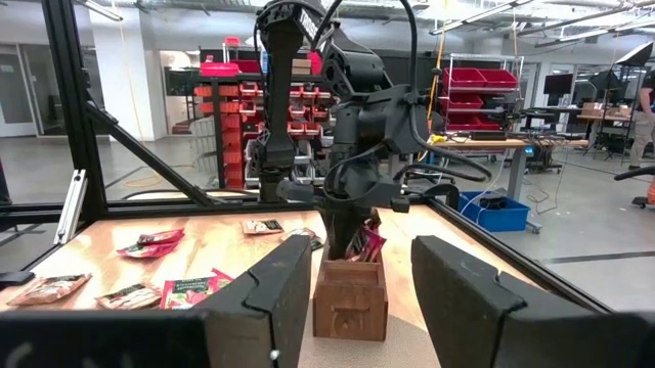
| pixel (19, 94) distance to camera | 4.18 m. |
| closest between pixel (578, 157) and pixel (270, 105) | Pixel (270, 105). |
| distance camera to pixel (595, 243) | 2.67 m. |
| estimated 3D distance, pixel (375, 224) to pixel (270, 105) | 0.33 m. |
